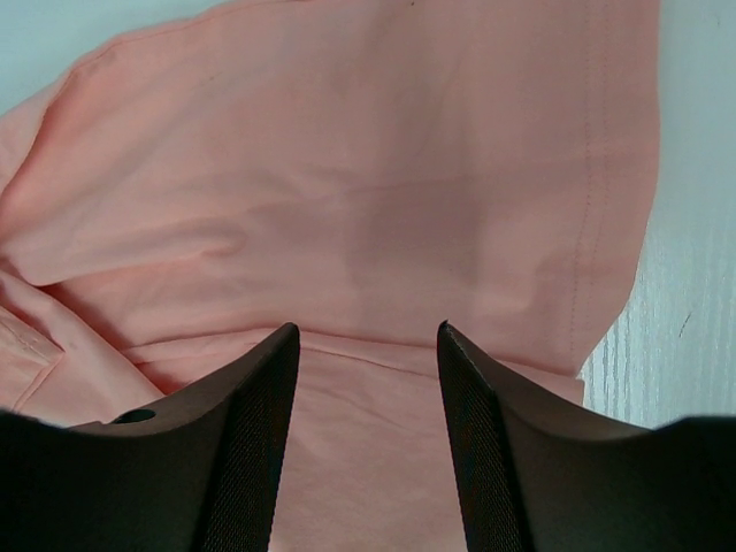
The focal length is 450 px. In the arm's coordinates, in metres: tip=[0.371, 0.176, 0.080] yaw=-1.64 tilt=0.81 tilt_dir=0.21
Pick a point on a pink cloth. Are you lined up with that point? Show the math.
Pink cloth: at (369, 171)
Going straight down, the gripper lands at: (407, 300)
Offset right in the picture ≈ -0.017 m
Offset up in the picture ≈ 0.059 m
Picture right, in the arm's axes = (cos(yaw), sin(yaw)) = (cos(-1.64), sin(-1.64)) = (-0.069, -0.998)
Picture up, in the arm's axes = (-sin(yaw), cos(yaw)) = (0.998, -0.069)
Move = offset right × picture right + offset up × picture up = -0.017 × (-0.069, -0.998) + 0.059 × (0.998, -0.069) = (0.060, 0.013) m
New position = tip + move = (0.371, 0.176) + (0.060, 0.013) = (0.431, 0.189) m
Length of the move = √(0.060² + 0.013²) = 0.061 m
Lined up (within 0.02 m)? 0.061 ≥ 0.02, so no
